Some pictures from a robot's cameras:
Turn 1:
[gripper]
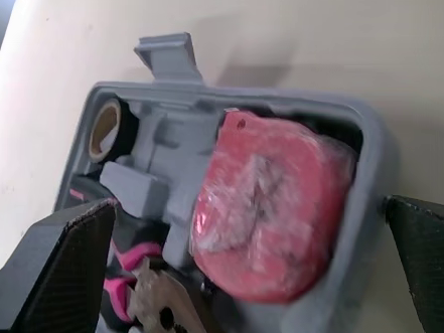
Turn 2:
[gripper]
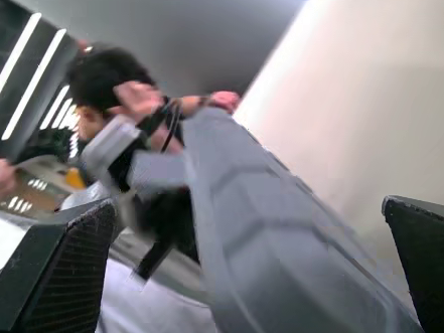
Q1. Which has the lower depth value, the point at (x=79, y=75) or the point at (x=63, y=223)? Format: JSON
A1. {"estimate": "point at (x=63, y=223)"}

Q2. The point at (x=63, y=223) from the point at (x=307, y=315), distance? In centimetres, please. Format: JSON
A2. {"estimate_cm": 5.0}

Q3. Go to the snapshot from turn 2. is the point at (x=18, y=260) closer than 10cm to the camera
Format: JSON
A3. {"estimate": true}

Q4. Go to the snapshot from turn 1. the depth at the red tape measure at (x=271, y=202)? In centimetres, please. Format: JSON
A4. {"estimate_cm": 11.1}

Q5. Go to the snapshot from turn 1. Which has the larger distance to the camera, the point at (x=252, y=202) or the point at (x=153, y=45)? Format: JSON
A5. {"estimate": "point at (x=153, y=45)"}

